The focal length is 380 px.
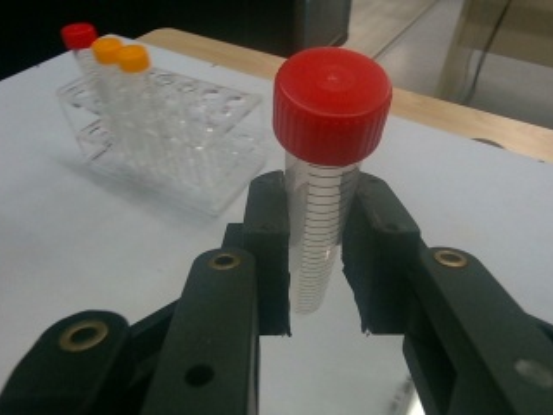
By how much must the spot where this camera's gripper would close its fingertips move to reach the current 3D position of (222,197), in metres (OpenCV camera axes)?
(-0.058, -0.014, 0.206)

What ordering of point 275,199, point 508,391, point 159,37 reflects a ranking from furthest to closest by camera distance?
point 159,37 > point 275,199 > point 508,391

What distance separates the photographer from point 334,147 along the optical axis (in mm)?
62

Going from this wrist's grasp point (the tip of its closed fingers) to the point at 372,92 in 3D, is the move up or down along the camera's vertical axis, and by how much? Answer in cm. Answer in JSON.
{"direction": "up", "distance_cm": 2.5}

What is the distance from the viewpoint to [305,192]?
80 millimetres

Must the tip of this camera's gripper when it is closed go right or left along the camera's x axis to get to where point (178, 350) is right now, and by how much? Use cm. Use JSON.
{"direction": "left", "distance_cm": 2.6}

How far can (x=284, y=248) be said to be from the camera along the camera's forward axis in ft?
0.256

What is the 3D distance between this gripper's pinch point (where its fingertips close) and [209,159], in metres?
0.186

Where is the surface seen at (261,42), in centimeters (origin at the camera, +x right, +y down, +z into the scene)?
(-5.7, -65.6, 149.1)

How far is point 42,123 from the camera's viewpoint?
0.413 metres

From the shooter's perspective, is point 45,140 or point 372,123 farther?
point 45,140

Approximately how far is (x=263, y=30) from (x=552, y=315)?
1457 mm

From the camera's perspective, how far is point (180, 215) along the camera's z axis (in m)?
0.316

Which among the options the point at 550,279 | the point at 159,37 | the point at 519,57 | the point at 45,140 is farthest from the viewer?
the point at 519,57

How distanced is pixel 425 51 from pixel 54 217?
7.614 feet

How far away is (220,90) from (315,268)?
24.9 centimetres

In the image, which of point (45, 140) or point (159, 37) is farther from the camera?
point (159, 37)

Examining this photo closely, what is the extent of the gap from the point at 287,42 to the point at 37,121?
1303 millimetres

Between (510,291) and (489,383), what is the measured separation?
0.847 feet

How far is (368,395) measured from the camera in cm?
21.5

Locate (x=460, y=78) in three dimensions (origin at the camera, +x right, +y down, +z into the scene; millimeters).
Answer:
(727, -508, 1453)

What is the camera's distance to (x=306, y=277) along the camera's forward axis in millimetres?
107

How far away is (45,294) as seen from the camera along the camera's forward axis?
10.41 inches

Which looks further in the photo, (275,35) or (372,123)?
(275,35)

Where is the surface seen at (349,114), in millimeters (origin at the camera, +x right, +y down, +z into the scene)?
(11, -14, 57)

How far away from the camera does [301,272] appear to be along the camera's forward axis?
105 mm

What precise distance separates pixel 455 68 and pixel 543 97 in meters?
0.667
